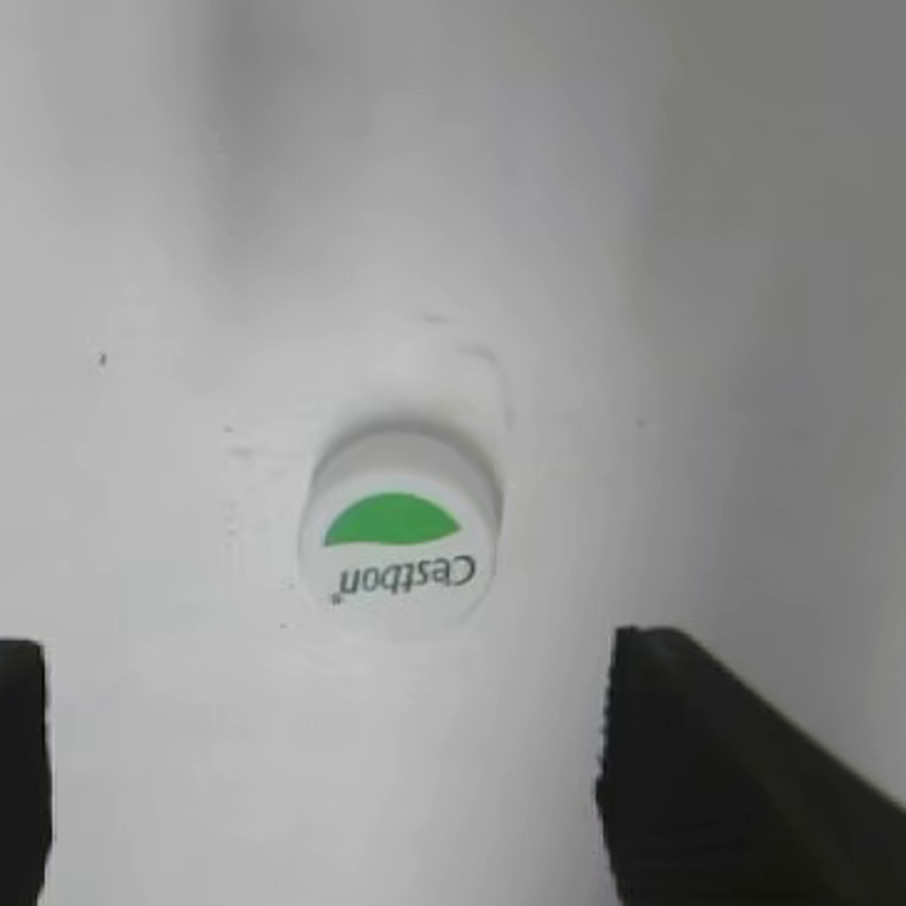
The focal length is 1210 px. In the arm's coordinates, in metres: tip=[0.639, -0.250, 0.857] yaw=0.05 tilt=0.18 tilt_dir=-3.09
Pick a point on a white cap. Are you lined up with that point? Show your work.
White cap: at (403, 505)
Going straight down, the gripper lands at: (400, 458)
Offset right in the picture ≈ 0.001 m
Offset up in the picture ≈ -0.007 m
Picture right, in the arm's axes = (cos(yaw), sin(yaw)) = (cos(0.05), sin(0.05)) = (0.999, 0.050)
Picture up, in the arm's axes = (-sin(yaw), cos(yaw)) = (-0.050, 0.999)
Move = offset right × picture right + offset up × picture up = 0.001 × (0.999, 0.050) + (-0.007) × (-0.050, 0.999) = (0.001, -0.007) m
New position = tip + move = (0.639, -0.250) + (0.001, -0.007) = (0.640, -0.257) m
Distance to move = √(0.001² + (-0.007)²) = 0.007 m
Lined up (within 0.02 m)? 0.007 < 0.02, so yes
